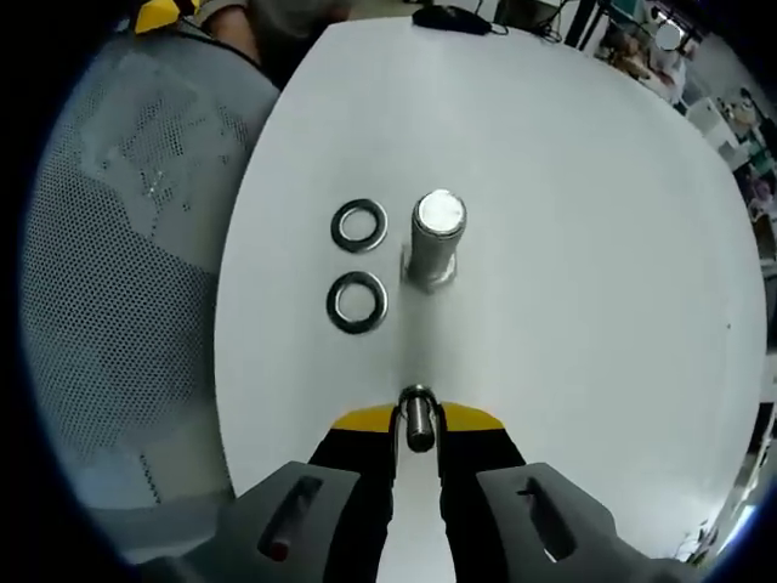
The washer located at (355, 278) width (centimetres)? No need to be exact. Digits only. 4
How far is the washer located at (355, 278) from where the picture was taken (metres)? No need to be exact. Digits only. 0.15
